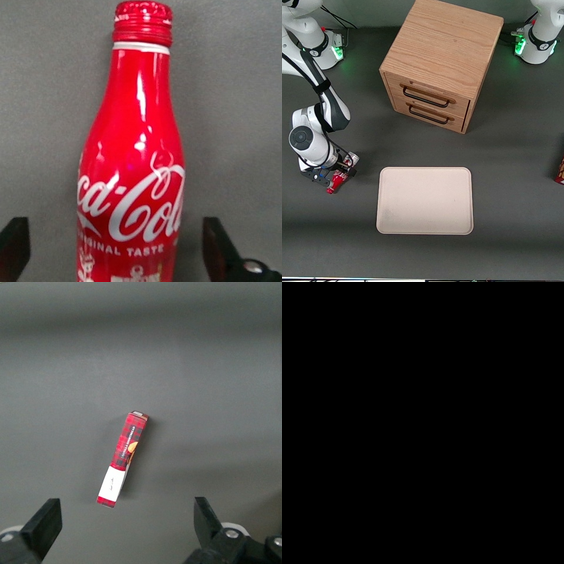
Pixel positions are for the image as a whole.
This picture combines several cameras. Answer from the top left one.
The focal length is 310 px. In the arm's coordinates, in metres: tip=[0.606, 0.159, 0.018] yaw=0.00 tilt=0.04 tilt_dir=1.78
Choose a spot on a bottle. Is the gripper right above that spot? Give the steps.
Bottle: at (132, 166)
Where the gripper would land: (112, 224)
Error right in the image ~ 0.011 m
Error up in the image ~ 0.035 m
Image right, in the arm's axes = (cos(yaw), sin(yaw)) = (cos(0.00), sin(0.00)) = (1.000, 0.000)
Image up, in the arm's axes = (-sin(yaw), cos(yaw)) = (0.000, 1.000)
Move = error right * image right + error up * image up = 0.011 * (1.000, 0.000) + 0.035 * (0.000, 1.000) = (0.011, 0.035) m
New position = tip + move = (0.606, 0.159) + (0.011, 0.035) = (0.617, 0.194) m
Length of the move = sqrt(0.011**2 + 0.035**2) = 0.037 m
Lined up (within 0.02 m)? 0.037 >= 0.02, so no
